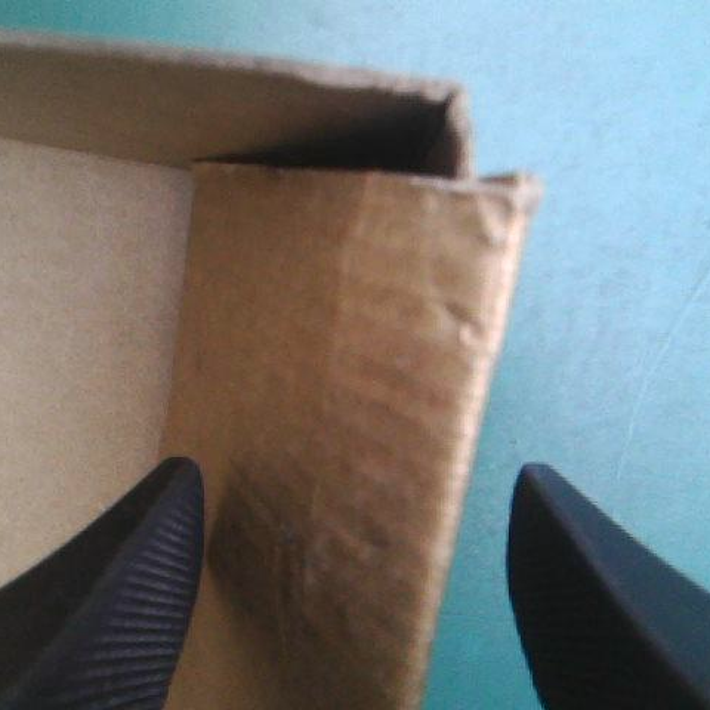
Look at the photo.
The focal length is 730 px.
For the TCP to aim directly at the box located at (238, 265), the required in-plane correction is 0.022 metres to the left and 0.034 metres up.
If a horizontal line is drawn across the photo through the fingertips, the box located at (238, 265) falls above it.
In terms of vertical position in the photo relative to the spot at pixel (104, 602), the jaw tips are further up.
